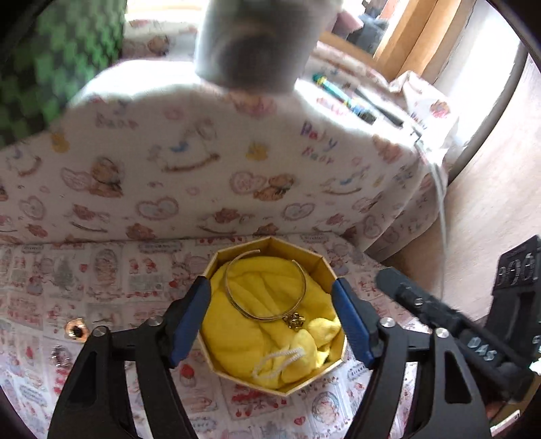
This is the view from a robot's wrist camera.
### Need depth of the spot at pixel x=198, y=269 from the camera. Use m.
About 0.181 m

### between the spot at pixel x=367, y=229 and the spot at pixel x=339, y=181 which is further from camera
The spot at pixel x=367, y=229

### What is the distance between the spot at pixel x=339, y=181 and the spot at pixel x=287, y=402, measured point to point in m?
About 0.196 m

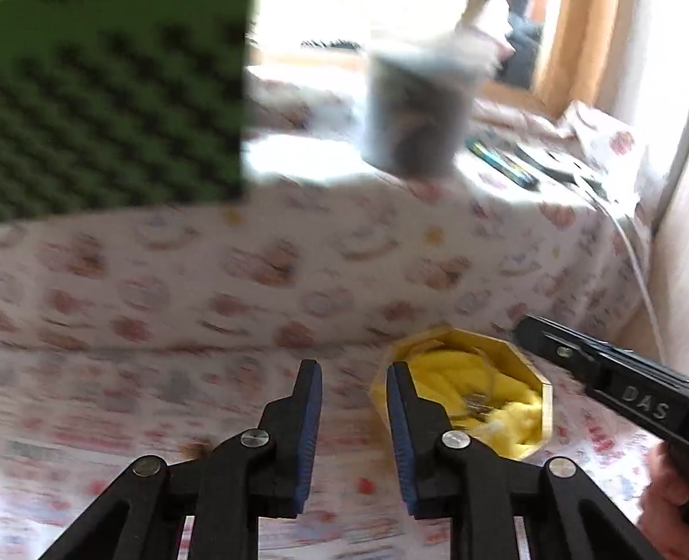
### Need depth of the spot at pixel x=560, y=30 from the camera. Use m.
About 0.289 m

### between the spot at pixel x=74, y=206 and the spot at pixel x=411, y=223 which is further from camera
The spot at pixel x=411, y=223

### What is the distance between the spot at pixel x=560, y=30 and the spot at pixel x=411, y=223, measured point to point in m?
About 0.341 m

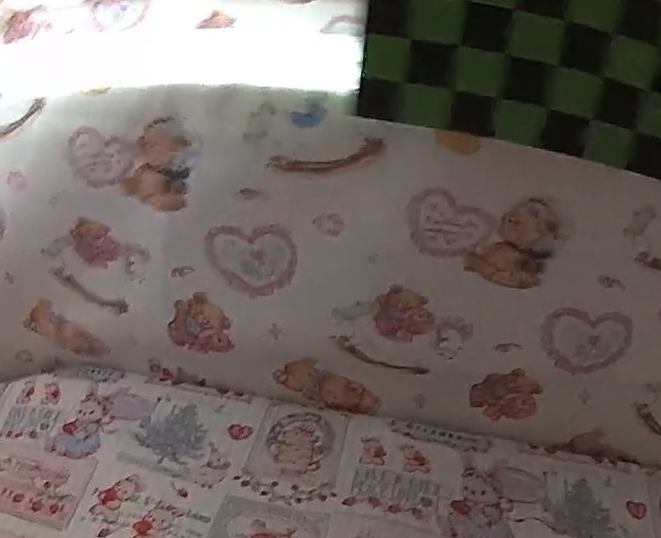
### Need depth of the spot at pixel x=652, y=232 from the camera. Use m.
About 0.187 m

### between the spot at pixel x=180, y=344 and the spot at pixel x=467, y=225 which is further from camera
The spot at pixel x=180, y=344

### What is the distance between the spot at pixel x=180, y=344 and the spot at pixel x=450, y=224, measured point to point in m?
About 0.128 m

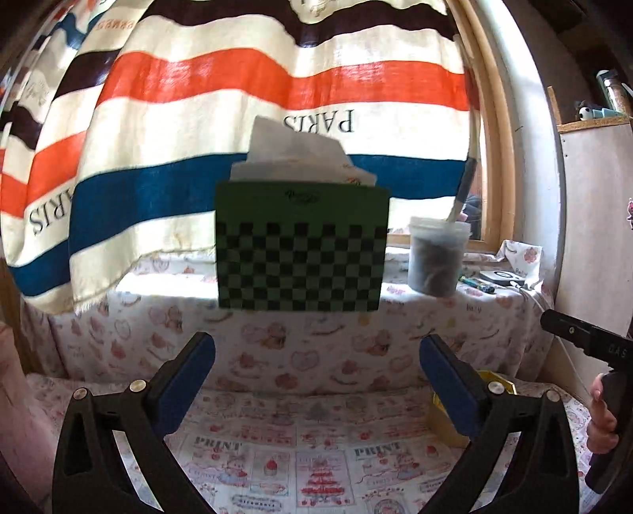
### Need depth of the spot at pixel x=187, y=355 from the camera. Use m.
About 0.082 m

### What is the distance between the spot at pixel x=424, y=252 and the spot at pixel x=194, y=114, measured point to point in m?
About 0.332 m

